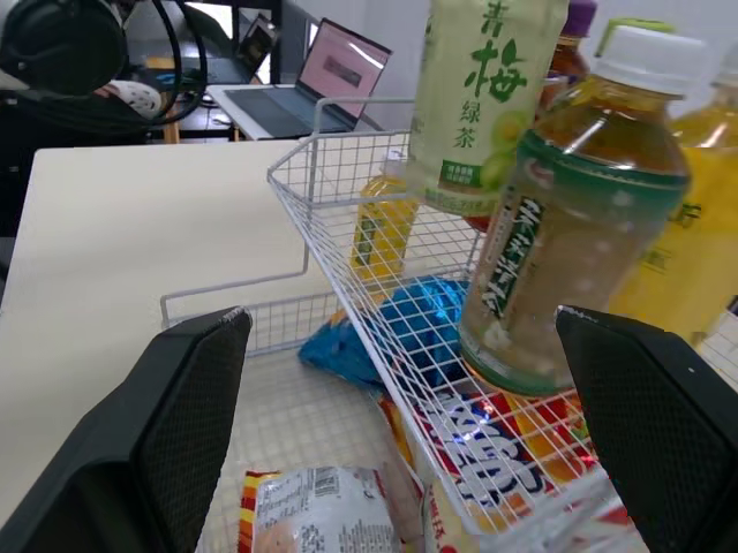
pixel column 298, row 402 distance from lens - 35.5 centimetres
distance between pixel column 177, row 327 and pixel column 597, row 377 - 7.8 centimetres
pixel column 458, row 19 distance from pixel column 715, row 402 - 17.5 centimetres
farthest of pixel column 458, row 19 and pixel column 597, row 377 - pixel column 458, row 19
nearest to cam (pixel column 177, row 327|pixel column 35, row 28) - pixel column 177, row 327
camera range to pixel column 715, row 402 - 6.2 centimetres
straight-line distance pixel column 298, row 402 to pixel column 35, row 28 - 28.6 centimetres
